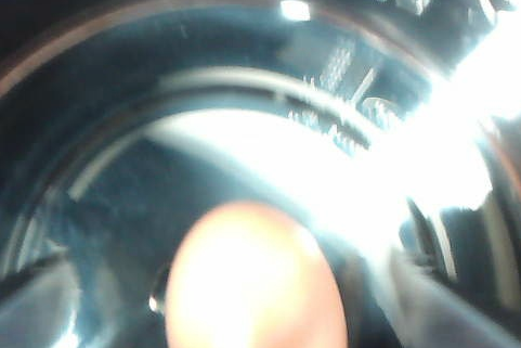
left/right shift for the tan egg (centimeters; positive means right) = 0.4
